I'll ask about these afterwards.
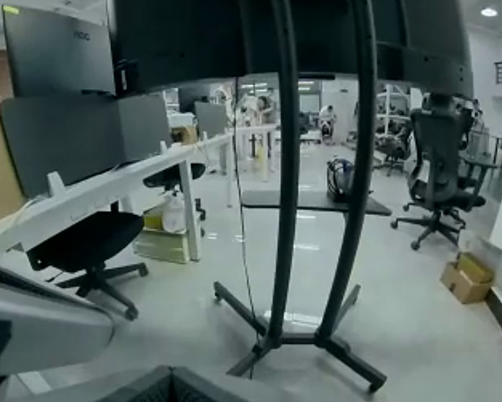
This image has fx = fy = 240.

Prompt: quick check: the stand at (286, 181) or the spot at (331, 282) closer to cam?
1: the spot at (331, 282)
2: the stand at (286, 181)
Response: 2: the stand at (286, 181)

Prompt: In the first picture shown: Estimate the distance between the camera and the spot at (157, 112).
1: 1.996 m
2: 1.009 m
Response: 2: 1.009 m

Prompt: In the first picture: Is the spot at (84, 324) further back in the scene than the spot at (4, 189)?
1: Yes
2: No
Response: 2: No

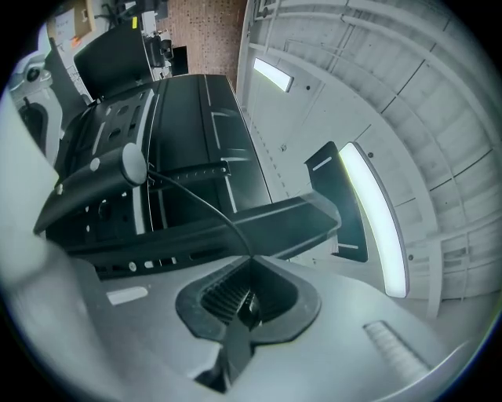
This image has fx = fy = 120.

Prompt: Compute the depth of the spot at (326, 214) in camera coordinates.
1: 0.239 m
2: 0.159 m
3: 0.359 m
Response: 2: 0.159 m

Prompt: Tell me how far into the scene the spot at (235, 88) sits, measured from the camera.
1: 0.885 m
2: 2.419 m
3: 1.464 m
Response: 2: 2.419 m

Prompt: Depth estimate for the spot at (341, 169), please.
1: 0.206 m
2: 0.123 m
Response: 1: 0.206 m

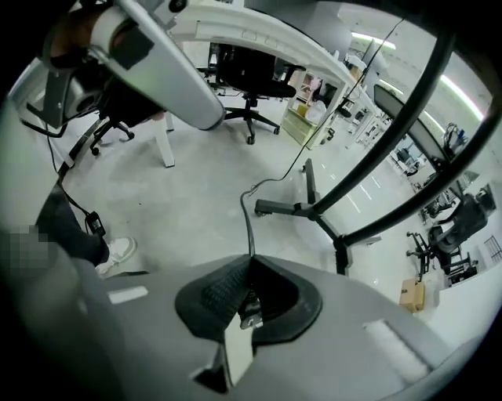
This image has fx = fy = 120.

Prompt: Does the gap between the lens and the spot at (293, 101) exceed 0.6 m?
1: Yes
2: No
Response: 1: Yes

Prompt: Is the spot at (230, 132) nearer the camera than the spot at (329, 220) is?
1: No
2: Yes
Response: 1: No

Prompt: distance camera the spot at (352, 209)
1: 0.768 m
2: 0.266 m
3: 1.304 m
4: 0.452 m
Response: 1: 0.768 m

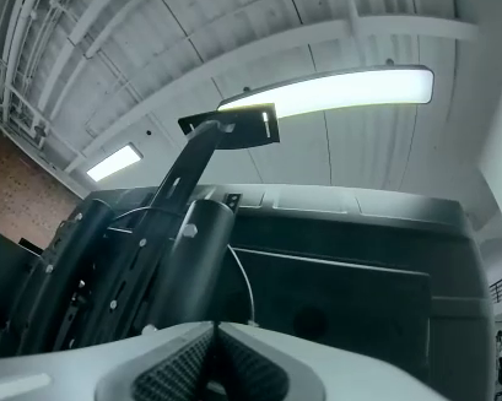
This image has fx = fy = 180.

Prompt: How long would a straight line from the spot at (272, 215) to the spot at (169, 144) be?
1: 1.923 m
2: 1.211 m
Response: 1: 1.923 m

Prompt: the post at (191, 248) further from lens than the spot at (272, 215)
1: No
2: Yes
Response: 1: No

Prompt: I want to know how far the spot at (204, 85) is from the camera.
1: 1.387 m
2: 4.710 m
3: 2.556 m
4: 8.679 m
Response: 1: 1.387 m

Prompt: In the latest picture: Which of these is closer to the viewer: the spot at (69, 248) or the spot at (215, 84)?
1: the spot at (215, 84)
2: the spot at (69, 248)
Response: 2: the spot at (69, 248)

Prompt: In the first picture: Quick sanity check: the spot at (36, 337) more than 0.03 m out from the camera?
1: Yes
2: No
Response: 1: Yes

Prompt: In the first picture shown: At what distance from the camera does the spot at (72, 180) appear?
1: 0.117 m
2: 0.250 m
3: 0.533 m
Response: 3: 0.533 m

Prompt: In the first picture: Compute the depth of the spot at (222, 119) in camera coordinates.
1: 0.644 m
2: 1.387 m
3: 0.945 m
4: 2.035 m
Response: 4: 2.035 m

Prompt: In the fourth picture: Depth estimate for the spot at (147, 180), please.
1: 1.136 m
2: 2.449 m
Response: 2: 2.449 m

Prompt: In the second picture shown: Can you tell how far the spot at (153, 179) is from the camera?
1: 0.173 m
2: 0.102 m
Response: 1: 0.173 m

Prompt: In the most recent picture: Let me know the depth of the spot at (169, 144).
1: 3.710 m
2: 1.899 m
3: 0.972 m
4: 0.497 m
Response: 2: 1.899 m

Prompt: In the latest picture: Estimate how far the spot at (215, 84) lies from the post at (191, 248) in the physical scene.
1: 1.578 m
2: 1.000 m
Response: 1: 1.578 m

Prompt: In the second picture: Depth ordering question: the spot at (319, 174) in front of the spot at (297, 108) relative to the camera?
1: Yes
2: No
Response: 1: Yes

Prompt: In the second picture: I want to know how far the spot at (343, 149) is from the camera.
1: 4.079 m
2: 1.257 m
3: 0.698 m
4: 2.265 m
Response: 3: 0.698 m

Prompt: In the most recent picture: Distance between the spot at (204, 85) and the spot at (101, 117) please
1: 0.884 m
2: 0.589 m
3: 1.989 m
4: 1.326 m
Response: 4: 1.326 m

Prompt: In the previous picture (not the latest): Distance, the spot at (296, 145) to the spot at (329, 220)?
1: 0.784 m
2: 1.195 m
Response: 1: 0.784 m

